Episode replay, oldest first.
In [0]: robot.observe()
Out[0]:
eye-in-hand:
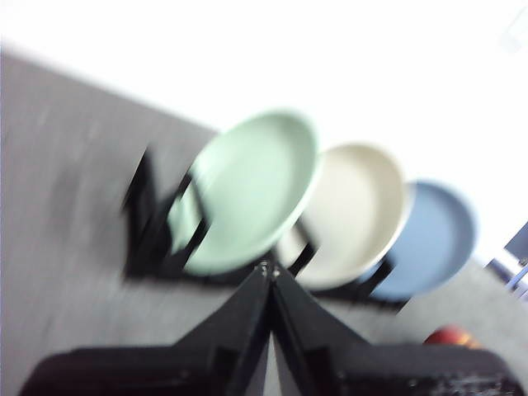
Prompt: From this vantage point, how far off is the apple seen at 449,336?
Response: about 44.5 centimeters

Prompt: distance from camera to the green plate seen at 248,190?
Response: about 41.3 centimeters

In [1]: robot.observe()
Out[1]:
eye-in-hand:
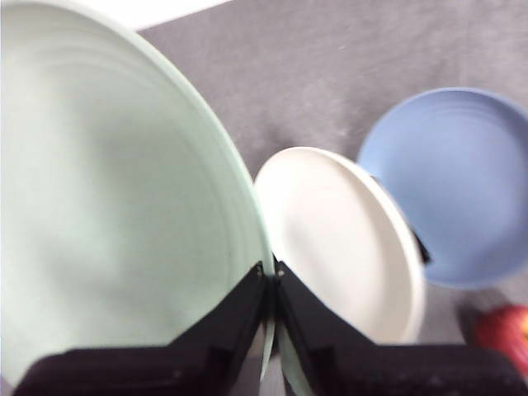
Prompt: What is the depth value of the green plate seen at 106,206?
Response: about 17.6 centimeters

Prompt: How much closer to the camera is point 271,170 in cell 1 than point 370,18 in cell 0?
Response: 40.2 centimeters

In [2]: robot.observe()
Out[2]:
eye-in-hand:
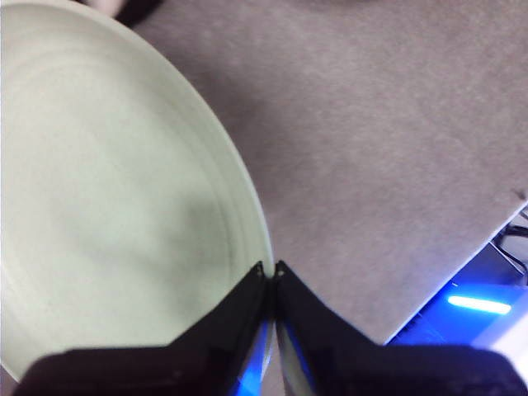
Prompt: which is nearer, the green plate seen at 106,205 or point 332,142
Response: the green plate seen at 106,205

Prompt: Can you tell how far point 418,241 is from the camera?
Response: about 26.3 centimeters

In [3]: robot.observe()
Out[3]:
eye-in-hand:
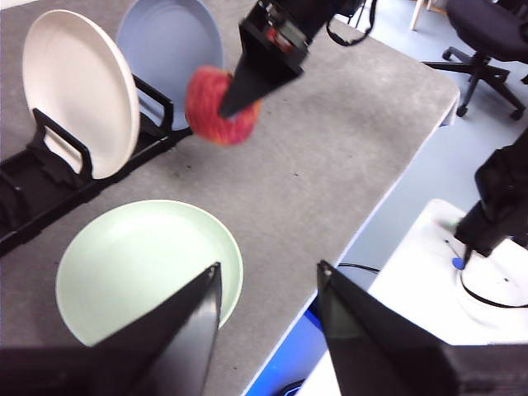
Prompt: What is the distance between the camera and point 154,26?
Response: about 56.2 centimeters

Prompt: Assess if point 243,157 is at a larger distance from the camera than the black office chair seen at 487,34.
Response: nope

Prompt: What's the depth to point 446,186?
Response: about 174.6 centimeters

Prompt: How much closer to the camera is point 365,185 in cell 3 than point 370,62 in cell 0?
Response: 23.0 centimeters

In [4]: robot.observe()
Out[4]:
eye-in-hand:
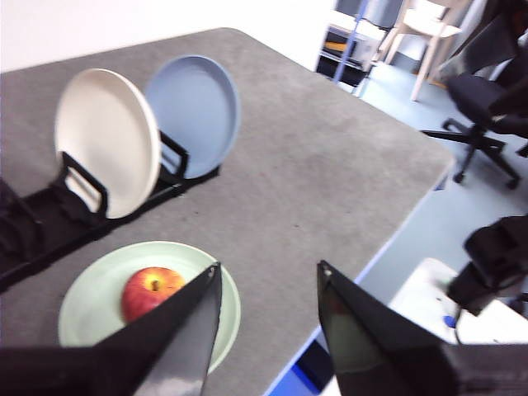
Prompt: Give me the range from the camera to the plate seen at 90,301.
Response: about 45.2 centimeters

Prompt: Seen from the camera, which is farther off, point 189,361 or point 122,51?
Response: point 122,51

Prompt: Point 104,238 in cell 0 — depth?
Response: about 37.8 centimeters

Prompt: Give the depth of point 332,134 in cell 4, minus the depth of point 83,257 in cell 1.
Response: 65.2 centimeters

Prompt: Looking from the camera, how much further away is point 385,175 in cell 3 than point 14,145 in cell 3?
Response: about 8.6 centimeters

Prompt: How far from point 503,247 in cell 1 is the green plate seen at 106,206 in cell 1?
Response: about 35.2 centimeters

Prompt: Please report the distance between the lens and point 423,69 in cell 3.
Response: about 84.5 centimeters

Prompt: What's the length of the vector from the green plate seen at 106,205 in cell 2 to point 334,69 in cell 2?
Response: about 19.8 centimeters

